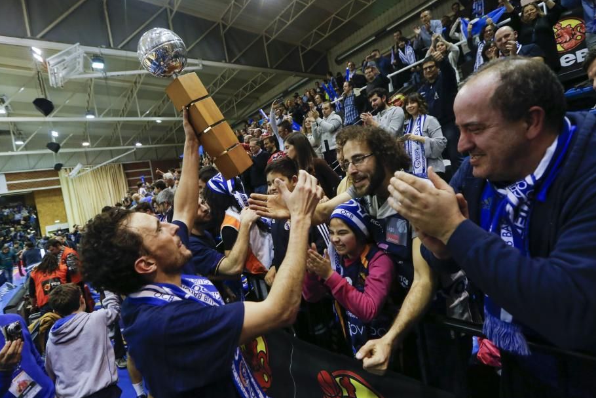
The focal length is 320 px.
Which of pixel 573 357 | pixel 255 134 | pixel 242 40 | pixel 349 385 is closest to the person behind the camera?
pixel 573 357

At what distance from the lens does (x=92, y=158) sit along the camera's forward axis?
19414 mm

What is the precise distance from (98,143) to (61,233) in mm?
5745

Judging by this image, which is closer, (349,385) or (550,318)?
(550,318)

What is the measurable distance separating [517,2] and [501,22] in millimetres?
848

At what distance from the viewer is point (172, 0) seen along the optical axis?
8.27 metres

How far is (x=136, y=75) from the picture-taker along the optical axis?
446 inches

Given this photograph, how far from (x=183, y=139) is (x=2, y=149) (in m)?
9.10

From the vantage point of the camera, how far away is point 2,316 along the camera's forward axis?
2.25 m

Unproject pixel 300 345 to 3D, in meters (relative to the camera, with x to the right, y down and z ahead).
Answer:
(0.01, 0.75, 1.65)

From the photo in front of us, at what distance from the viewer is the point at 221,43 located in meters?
9.64

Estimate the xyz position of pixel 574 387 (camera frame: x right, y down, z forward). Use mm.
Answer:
(783, 534, 931)

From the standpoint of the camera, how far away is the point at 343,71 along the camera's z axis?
12852mm

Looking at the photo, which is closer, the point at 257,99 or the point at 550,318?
the point at 550,318

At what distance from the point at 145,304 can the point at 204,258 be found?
0.91 metres

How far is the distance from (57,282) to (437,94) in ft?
18.6

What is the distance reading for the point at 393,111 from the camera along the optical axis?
399cm

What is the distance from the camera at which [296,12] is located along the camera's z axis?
1030 cm

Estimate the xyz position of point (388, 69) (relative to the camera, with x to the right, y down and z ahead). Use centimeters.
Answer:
(224, -320, 797)

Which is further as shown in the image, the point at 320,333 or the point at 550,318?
the point at 320,333

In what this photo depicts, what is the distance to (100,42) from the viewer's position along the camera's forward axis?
7337 millimetres

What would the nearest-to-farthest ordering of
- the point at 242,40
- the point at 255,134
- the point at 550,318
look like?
the point at 550,318 → the point at 255,134 → the point at 242,40

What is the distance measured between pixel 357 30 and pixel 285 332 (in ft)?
42.0
